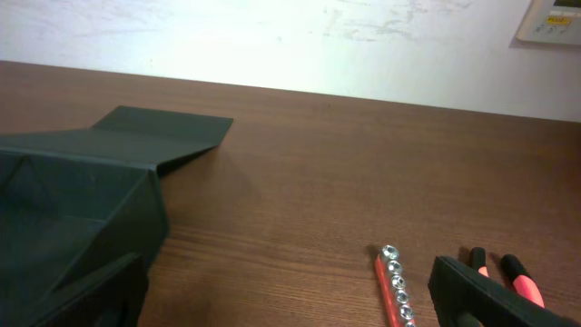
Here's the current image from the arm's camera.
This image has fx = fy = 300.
What tool-frame translation puts the tip on the socket rail at x=396, y=290? Write numbers in words.
=> right by nine centimetres, down by thirteen centimetres, forward by eleven centimetres
